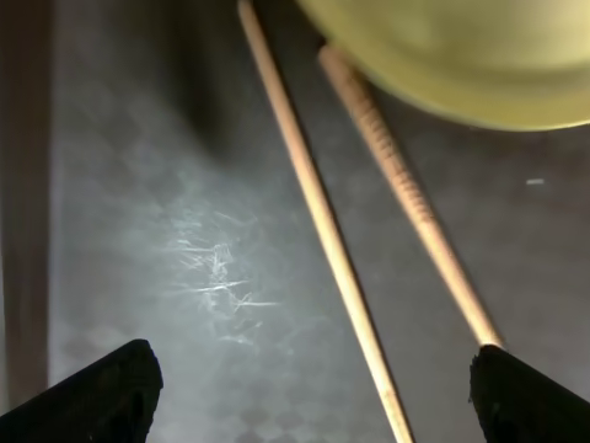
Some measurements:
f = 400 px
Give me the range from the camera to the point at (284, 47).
12.7 cm
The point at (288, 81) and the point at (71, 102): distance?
7.0 cm
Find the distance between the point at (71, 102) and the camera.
13.2 cm
